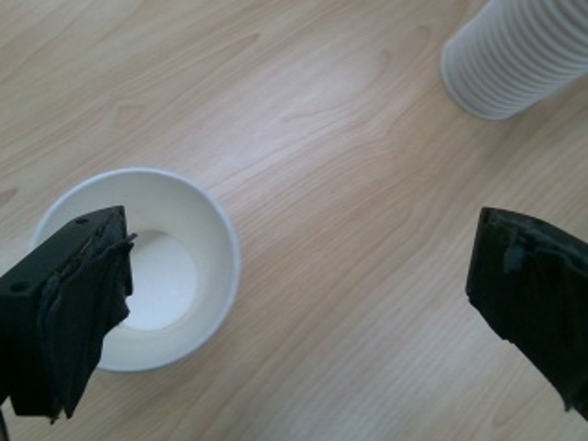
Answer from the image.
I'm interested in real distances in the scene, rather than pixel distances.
**Question:** What distance is there between the spot at column 147, row 111 and the spot at column 265, row 383?
**Answer:** Roughly 6.7 inches

**Question:** I want to know how far the spot at column 331, row 381 is from the camera.
**Answer:** Roughly 8.9 inches

**Question:** Along the viewing direction, how far away is the spot at column 147, row 111?
**Answer:** Roughly 9.1 inches

**Question:** Kindly provide the distance between the spot at column 135, row 105 and the spot at column 331, row 381.
**Answer:** Roughly 7.7 inches

**Question:** Judging from the image, how far is the spot at column 124, row 190 from the spot at column 486, row 368?
**Answer:** Roughly 9.3 inches

**Question:** Is the spot at column 486, row 368 located more distant from the camera compared to the spot at column 33, row 87? (Y/N)
**Answer:** Y

**Question:** Which is farther from the spot the photo was taken from, the spot at column 124, row 190 or the spot at column 135, row 105?
**Answer:** The spot at column 135, row 105

**Question:** Estimate the camera's range to the spot at column 265, row 383.
**Answer:** Roughly 8.5 inches

